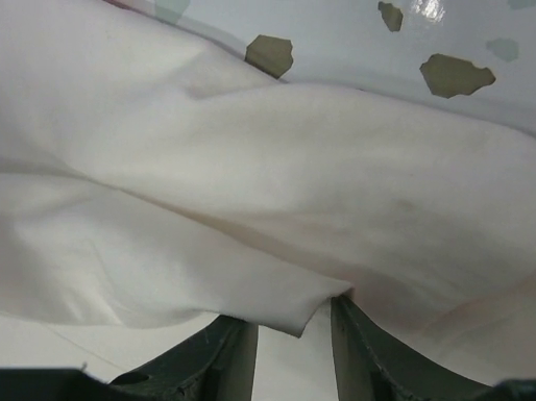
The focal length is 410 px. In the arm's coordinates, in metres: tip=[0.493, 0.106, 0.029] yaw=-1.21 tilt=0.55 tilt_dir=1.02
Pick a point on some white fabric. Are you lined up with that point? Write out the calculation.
White fabric: at (148, 184)
Spot straight below the gripper: (293, 302)
Gap right in the picture ≈ -0.062 m
Gap up in the picture ≈ 0.036 m
Picture right, in the arm's axes = (cos(yaw), sin(yaw)) = (cos(-1.21), sin(-1.21)) = (0.353, -0.936)
Picture up, in the arm's axes = (-sin(yaw), cos(yaw)) = (0.936, 0.353)
Move = gap right × picture right + gap up × picture up = -0.062 × (0.353, -0.936) + 0.036 × (0.936, 0.353) = (0.012, 0.071) m
Goal = tip + move = (0.493, 0.106) + (0.012, 0.071) = (0.505, 0.177) m
Length of the move = √(0.012² + 0.071²) = 0.072 m
Lined up (within 0.02 m)? 0.072 ≥ 0.02, so no
